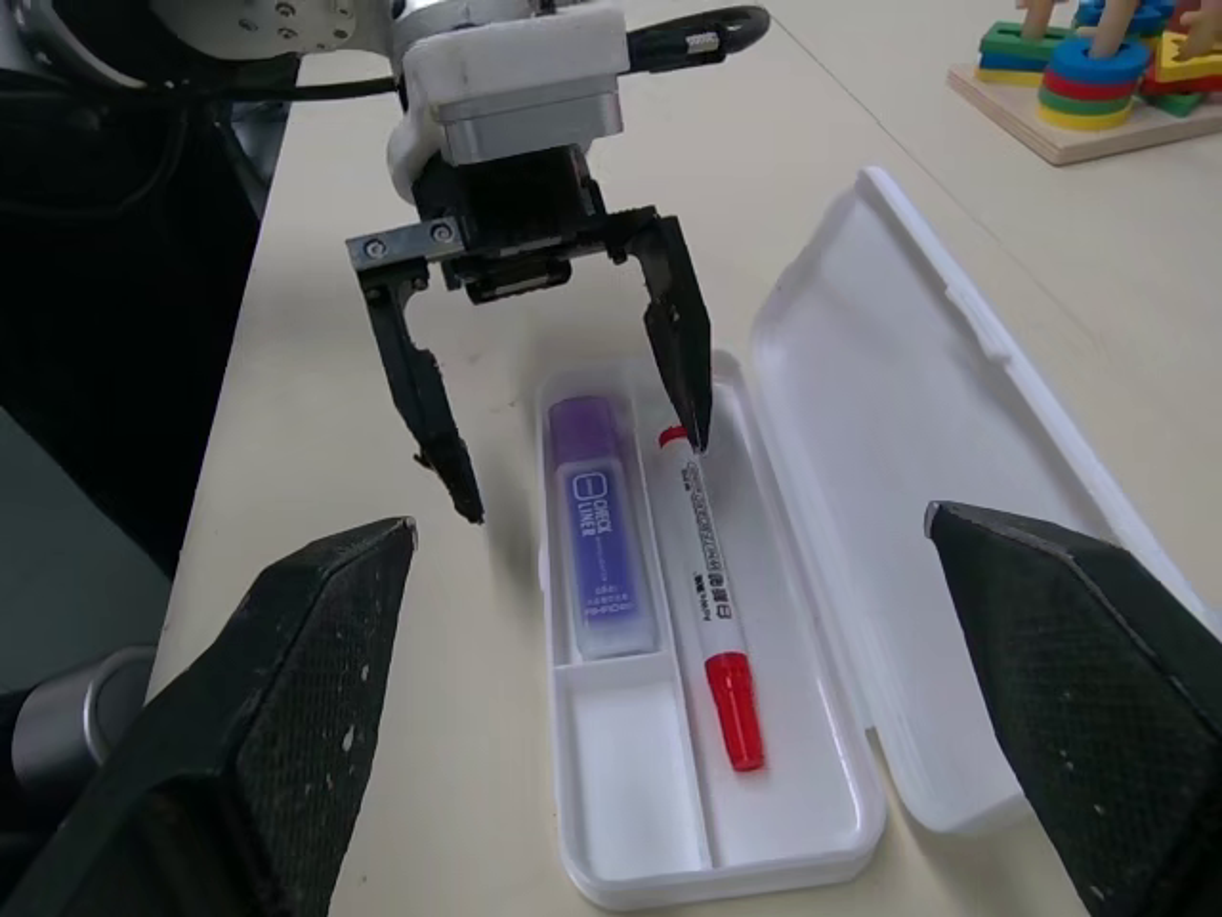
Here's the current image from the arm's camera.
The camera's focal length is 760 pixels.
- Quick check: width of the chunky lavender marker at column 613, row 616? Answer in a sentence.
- In reality, the chunky lavender marker at column 613, row 616 is 1.0 inches wide.
